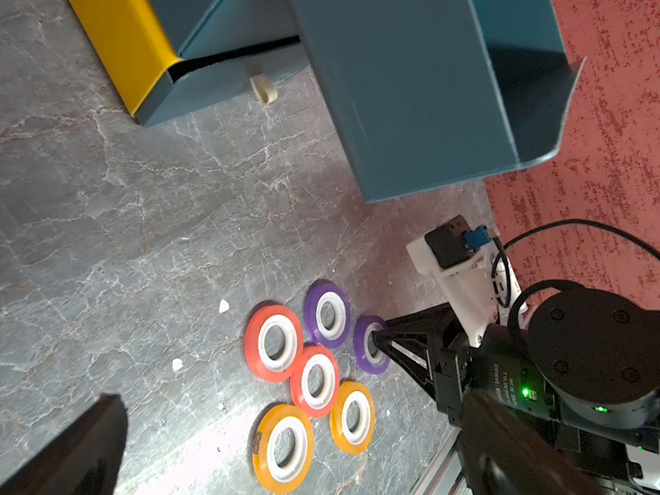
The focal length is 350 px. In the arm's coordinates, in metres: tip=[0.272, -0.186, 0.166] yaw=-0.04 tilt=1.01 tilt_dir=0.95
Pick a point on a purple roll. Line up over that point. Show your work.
Purple roll: pixel (326, 294)
Where the gripper would land: (121, 370)
Gap right in the picture ≈ 0.172 m
Gap up in the picture ≈ 0.053 m
Picture right, in the arm's axes = (cos(yaw), sin(yaw)) = (cos(-0.04), sin(-0.04)) = (0.999, -0.040)
Picture up, in the arm's axes = (-sin(yaw), cos(yaw)) = (0.040, 0.999)
Move = gap right · picture right + gap up · picture up = 0.172 · (0.999, -0.040) + 0.053 · (0.040, 0.999) = (0.174, 0.046) m
New position = tip + move = (0.272, -0.186) + (0.174, 0.046) = (0.446, -0.140) m
Length of the move = √(0.174² + 0.046²) = 0.180 m
Lined up to begin with (within 0.02 m)? 0.180 ≥ 0.02, so no
